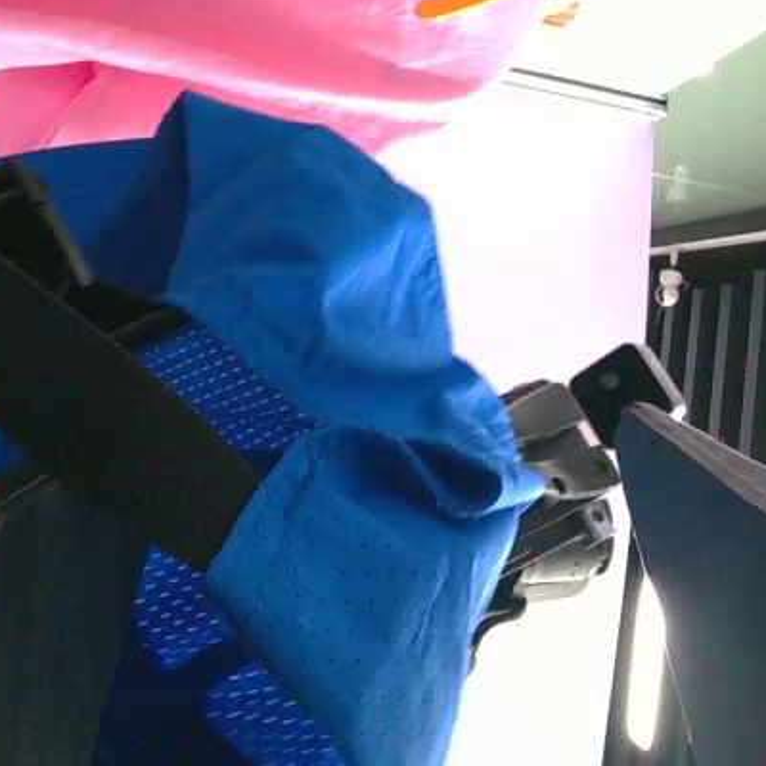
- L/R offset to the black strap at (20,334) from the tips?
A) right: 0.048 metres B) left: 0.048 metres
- B)
